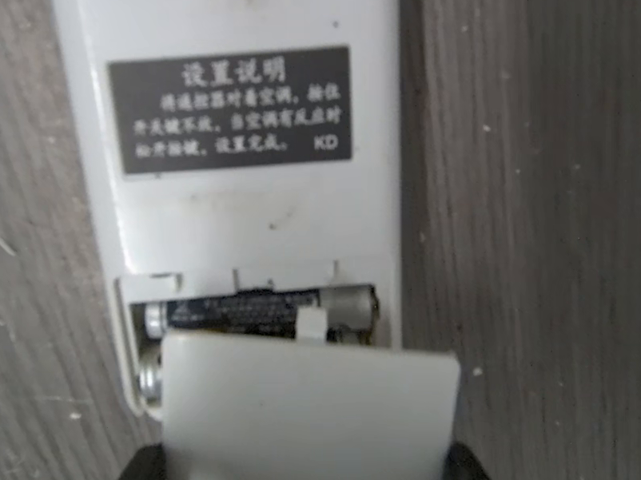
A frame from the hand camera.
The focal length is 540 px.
Prompt: Next: overall length of the black label at pixel (228, 111). (Unit: m) Digits only.
Response: 0.037

Prompt: Guess how far the small white cover plate at pixel (308, 429) is from the lens. (Unit: m) Digits only.
Response: 0.086

Prompt: What distance is the black label at pixel (228, 111) from the camera at, in m? Digits only.
Response: 0.084

Prompt: What depth would a depth sensor at the camera report for the batteries at pixel (258, 317), in m? Digits only.
Response: 0.095

Prompt: How far do you reckon the black label at pixel (228, 111) is from the batteries at pixel (258, 317), in m? Digits only.
Response: 0.035

